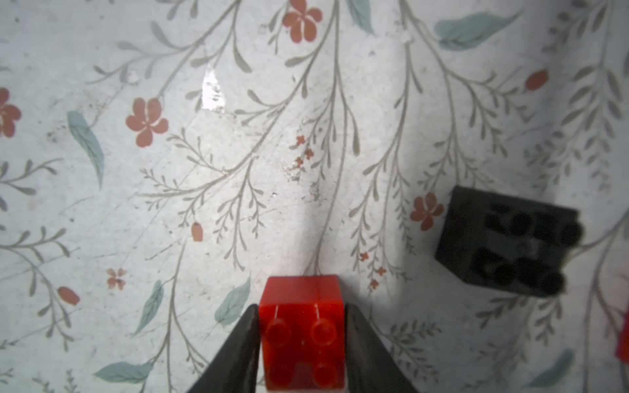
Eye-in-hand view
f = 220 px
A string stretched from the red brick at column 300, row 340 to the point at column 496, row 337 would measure 93 mm.
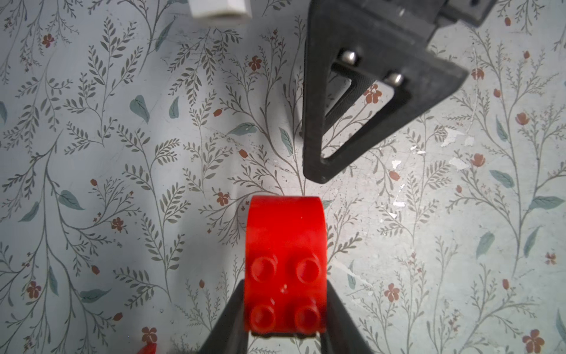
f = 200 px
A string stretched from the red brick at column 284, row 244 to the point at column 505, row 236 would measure 232 mm.
